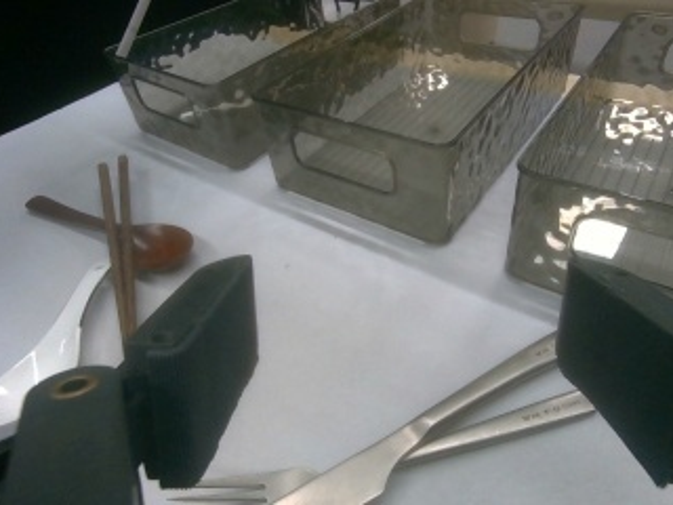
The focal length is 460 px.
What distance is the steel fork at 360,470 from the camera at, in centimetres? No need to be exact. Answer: Depth: 19 cm.
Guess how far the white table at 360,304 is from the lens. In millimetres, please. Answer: Depth: 273 mm.
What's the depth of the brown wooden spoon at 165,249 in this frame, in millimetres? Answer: Around 306 mm.
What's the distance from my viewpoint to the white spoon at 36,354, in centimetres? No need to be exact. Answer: The camera is 26 cm from the white spoon at 36,354.
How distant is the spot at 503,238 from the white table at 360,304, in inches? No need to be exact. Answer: Close to 4 in.
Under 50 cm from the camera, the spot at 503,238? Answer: Yep
